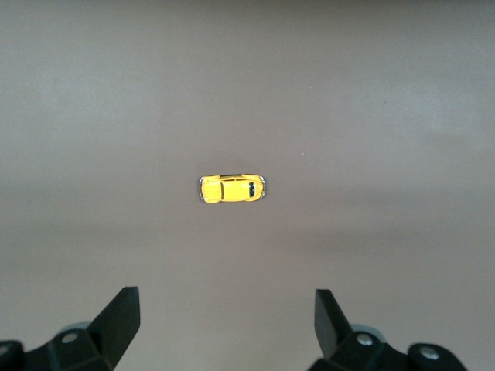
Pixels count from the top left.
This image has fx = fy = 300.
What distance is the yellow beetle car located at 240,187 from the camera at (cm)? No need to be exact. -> 50 centimeters.
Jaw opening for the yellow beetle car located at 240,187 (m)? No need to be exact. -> 0.05 meters.
